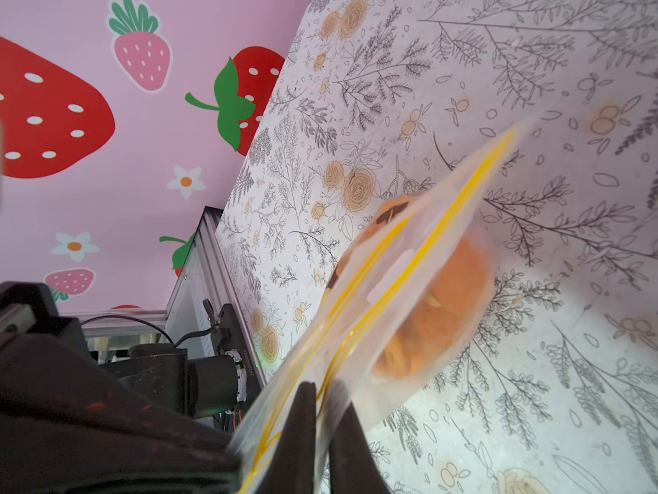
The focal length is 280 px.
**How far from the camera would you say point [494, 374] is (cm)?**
Approximately 16.7 cm

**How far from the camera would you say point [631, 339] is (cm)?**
Approximately 13.1 cm

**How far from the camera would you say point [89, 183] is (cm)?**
Approximately 42.2 cm

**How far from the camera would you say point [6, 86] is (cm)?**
Approximately 31.8 cm

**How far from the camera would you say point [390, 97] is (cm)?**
Approximately 24.6 cm

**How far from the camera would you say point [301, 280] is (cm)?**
Approximately 30.6 cm

